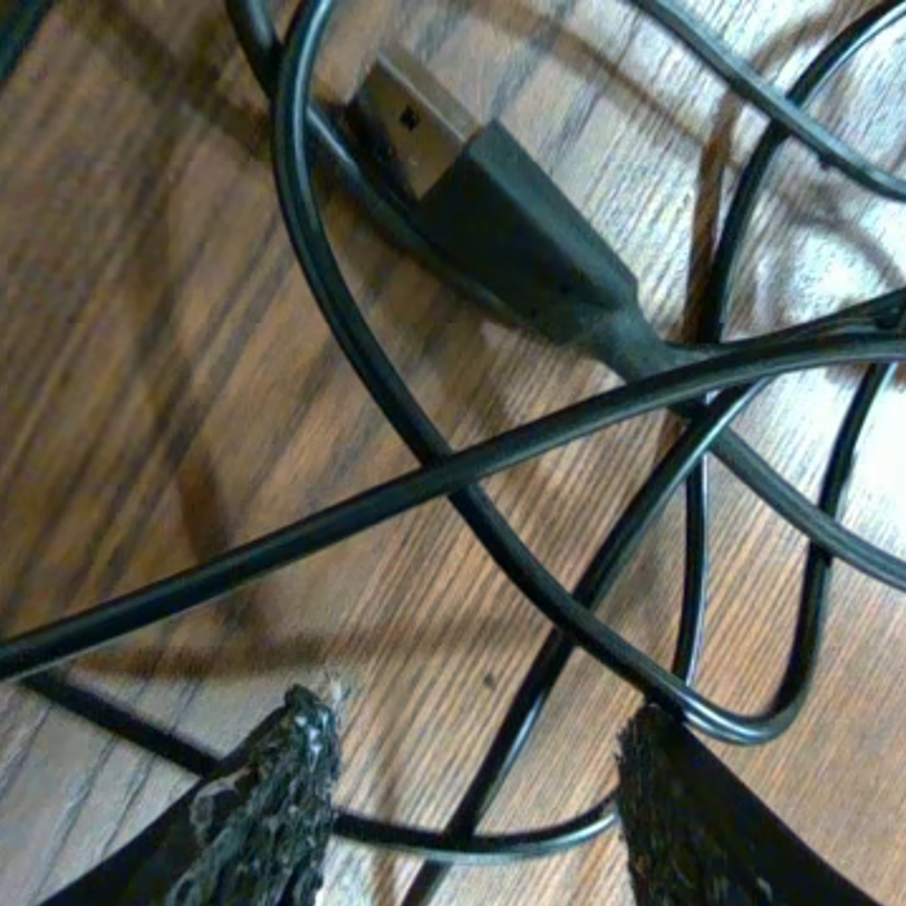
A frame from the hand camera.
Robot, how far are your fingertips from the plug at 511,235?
2.4 inches.
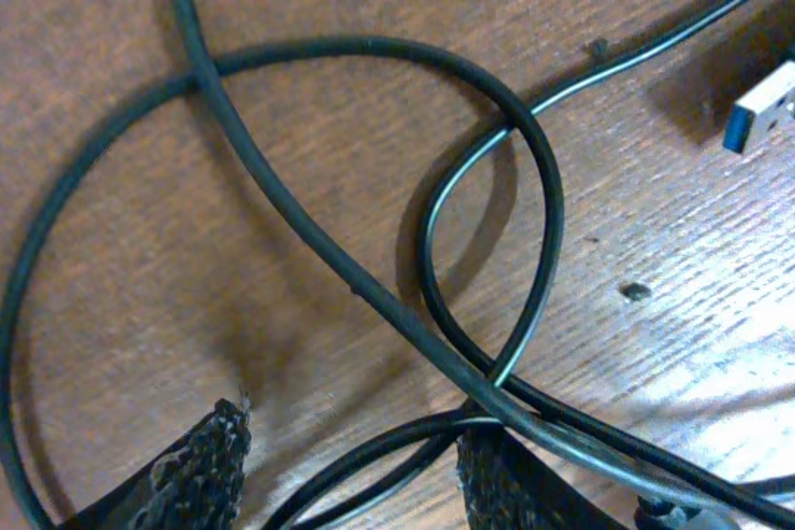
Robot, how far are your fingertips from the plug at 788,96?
4.1 inches.
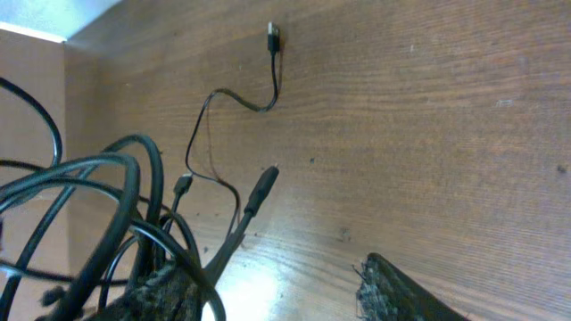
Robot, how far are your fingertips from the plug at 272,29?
11.0 inches.
